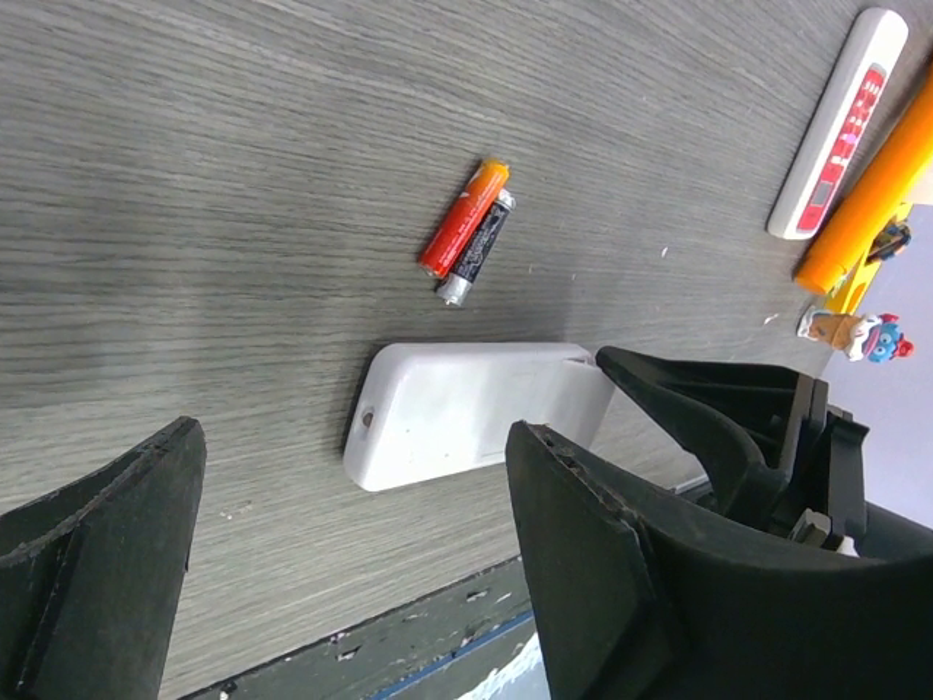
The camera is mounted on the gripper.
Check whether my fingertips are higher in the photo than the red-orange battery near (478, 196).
no
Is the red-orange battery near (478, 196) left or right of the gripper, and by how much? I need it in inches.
1.5 in right
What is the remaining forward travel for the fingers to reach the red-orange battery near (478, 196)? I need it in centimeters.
9.2 cm
